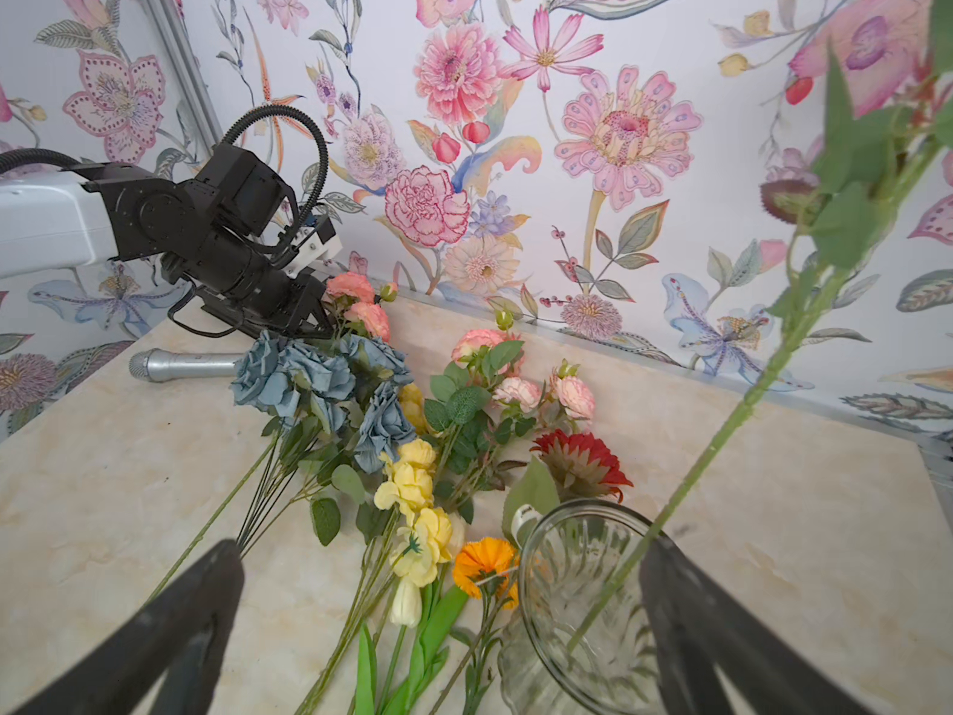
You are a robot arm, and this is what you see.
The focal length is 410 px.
If the gripper always grabs whichever remaining object is closest to the camera, would it grab the vase @ <600, 678> earlier than the red bloom @ <580, 461>?
=> yes
Considering only the red bloom @ <580, 461> and the vase @ <600, 678>, is the vase @ <600, 678> in the foreground or the background?
=> the foreground
If you convert top-origin pixel y to y-up coordinates using y' = height - y, which has the larger y', the red bloom @ <580, 461> or the vase @ <600, 678>?
=> the red bloom
